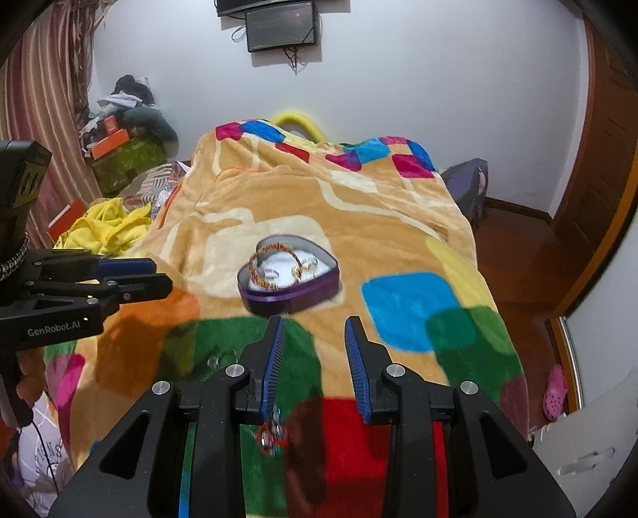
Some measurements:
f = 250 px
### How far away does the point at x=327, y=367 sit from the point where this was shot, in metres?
Around 0.186 m

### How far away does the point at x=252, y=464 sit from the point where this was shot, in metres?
Around 0.131 m

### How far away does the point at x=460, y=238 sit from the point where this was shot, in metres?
Around 0.456 m

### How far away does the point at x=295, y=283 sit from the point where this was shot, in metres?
Around 0.224 m

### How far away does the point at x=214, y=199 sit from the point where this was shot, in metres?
Around 0.416 m

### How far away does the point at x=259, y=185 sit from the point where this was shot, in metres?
Around 0.399 m

